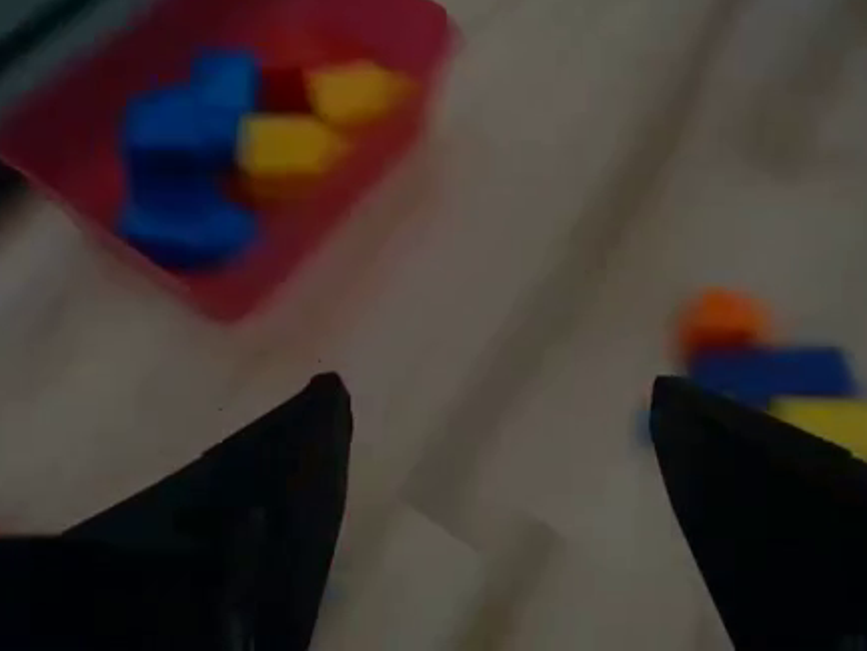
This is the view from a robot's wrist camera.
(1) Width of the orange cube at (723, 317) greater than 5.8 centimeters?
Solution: no
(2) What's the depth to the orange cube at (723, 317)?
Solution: 29.7 centimeters
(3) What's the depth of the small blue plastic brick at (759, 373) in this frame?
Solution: 30.5 centimeters
